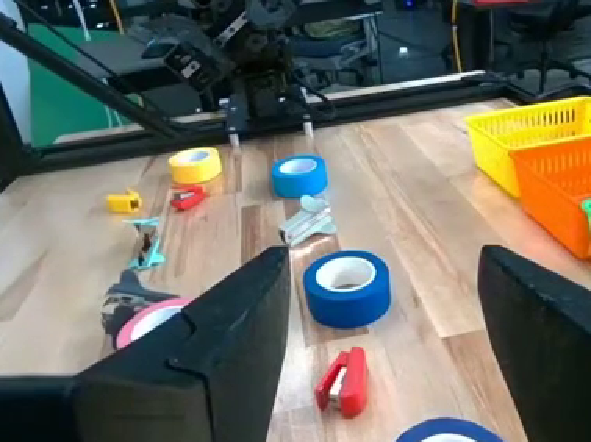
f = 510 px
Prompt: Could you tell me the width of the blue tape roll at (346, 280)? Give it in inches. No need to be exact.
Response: 2 inches.

